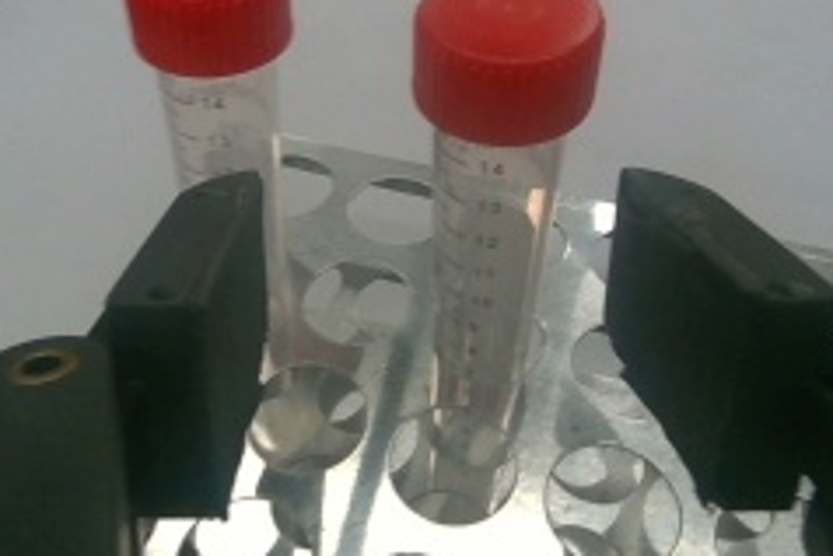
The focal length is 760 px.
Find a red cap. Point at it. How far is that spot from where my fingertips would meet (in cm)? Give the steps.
Where the fingertips would meet: at (444, 281), depth ~ 11.2 cm
Red cap: at (512, 29), depth ~ 8.1 cm
Forward = object depth - fingertip depth = 8.1 - 11.2 = -3.1 cm
Right of the fingertips ~ 0.5 cm
Down from the fingertips ~ -2.9 cm
Distance = sqrt(forward**2 + right**2 + down**2) = sqrt((-3.1)**2 + 0.5**2 + (-2.9)**2) = 4.3 cm
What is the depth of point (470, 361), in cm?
11.5
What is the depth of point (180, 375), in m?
0.073
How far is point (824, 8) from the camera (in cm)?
32.6
